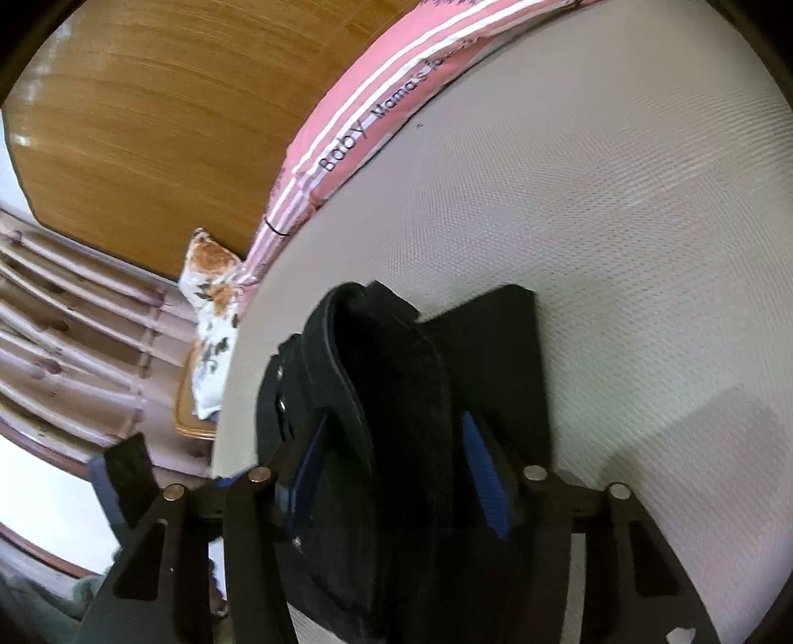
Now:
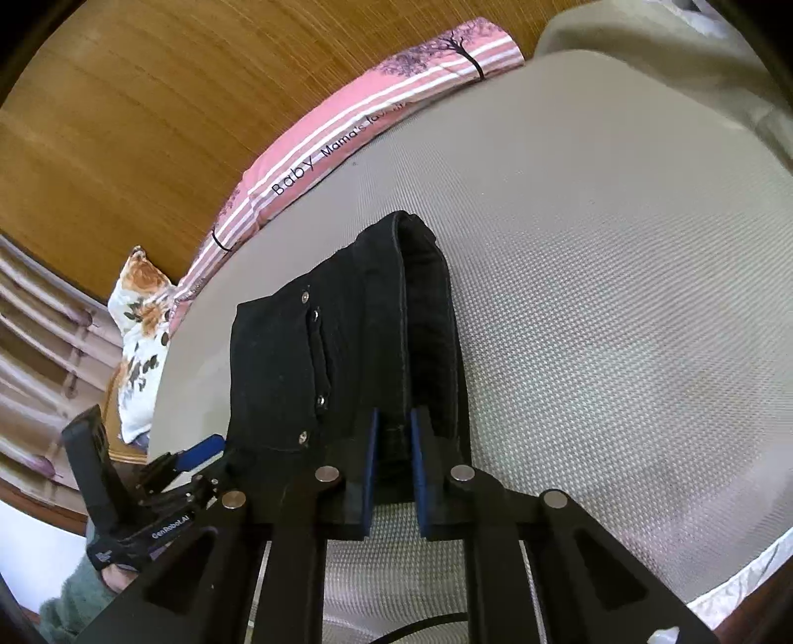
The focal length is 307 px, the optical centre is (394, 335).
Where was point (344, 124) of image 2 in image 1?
[396, 74]
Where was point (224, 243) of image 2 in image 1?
[278, 228]
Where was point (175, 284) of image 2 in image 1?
[242, 263]
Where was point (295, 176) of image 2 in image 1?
[345, 147]
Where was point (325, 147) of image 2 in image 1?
[376, 107]
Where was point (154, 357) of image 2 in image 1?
[225, 340]
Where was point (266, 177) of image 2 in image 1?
[311, 151]
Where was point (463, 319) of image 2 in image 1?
hidden
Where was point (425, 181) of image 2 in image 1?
[523, 159]
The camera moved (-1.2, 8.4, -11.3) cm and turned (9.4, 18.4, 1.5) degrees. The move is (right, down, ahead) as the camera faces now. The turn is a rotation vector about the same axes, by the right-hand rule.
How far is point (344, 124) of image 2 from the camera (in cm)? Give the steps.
Match in image 1: (396, 74)
Lens distortion: too large to triangulate
Estimated depth ≈ 38.8 cm
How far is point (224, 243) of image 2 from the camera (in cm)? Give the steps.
Match in image 1: (278, 228)
Lens distortion: too large to triangulate
Estimated depth ≈ 55.4 cm
